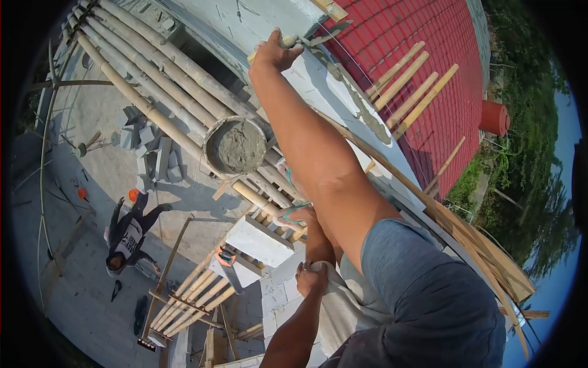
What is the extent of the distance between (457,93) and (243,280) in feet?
12.01

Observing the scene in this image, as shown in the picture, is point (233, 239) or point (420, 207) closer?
point (420, 207)

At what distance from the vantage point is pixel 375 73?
142.9 centimetres

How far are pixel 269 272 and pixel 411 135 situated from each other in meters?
2.31

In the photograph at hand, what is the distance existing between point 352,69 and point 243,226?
1490 millimetres

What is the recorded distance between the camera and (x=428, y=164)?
8.671 ft

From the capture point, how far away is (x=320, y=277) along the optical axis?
21.69 inches

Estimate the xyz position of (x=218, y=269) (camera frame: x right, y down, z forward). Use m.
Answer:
(-0.528, 0.539, 1.066)

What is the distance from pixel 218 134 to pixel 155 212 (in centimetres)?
224.3

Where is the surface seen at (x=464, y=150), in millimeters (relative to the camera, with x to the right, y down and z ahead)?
(3834, -842, 3051)

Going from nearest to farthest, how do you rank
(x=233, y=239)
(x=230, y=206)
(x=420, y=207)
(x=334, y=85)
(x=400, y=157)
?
(x=334, y=85)
(x=400, y=157)
(x=420, y=207)
(x=233, y=239)
(x=230, y=206)

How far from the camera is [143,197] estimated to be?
1.73 m

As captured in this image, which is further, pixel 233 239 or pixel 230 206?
pixel 230 206

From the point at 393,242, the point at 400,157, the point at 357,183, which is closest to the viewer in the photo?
the point at 393,242

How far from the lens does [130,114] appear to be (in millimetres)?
1319

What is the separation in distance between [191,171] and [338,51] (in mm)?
2265

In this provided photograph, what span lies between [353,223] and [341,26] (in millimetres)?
432

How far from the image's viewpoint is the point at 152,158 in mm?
1877

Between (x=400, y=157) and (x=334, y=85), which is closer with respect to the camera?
(x=334, y=85)

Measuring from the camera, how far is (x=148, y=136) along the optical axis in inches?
59.48

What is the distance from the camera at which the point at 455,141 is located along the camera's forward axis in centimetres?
260.9

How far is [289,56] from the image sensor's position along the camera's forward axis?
32.5 cm

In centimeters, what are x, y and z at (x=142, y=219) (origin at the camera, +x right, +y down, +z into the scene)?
(-189.2, 39.7, 166.5)
